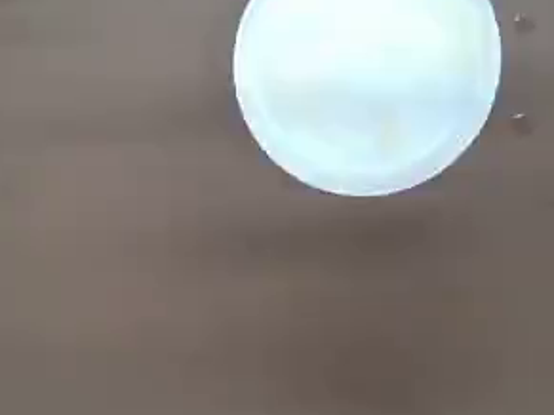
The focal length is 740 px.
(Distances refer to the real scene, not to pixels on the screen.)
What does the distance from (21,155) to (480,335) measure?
1.282 ft

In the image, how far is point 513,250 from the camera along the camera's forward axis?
0.57 m

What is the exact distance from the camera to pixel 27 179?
0.58 meters

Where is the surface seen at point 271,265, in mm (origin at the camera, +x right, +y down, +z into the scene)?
(-5, 46, 586)

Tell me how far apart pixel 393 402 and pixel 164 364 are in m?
0.20

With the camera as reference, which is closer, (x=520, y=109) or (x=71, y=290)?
(x=520, y=109)

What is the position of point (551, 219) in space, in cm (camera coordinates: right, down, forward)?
(20.7, 1.0, 56.0)

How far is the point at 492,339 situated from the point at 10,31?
0.44 meters

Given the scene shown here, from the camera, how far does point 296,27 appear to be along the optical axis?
52.2 cm

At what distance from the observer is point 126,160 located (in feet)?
1.86

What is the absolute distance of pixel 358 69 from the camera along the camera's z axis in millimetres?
528

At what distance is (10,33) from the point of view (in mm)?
543

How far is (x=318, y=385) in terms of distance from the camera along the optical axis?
615 mm

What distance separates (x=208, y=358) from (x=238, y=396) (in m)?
0.04

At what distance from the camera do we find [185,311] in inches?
23.70

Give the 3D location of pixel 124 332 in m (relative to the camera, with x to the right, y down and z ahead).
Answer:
(-0.128, 0.105, 0.612)

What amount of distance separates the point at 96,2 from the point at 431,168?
0.882ft

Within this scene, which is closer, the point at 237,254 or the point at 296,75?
the point at 296,75

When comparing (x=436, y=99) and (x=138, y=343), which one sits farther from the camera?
(x=138, y=343)

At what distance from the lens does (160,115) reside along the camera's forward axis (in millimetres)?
555

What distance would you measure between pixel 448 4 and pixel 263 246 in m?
0.22
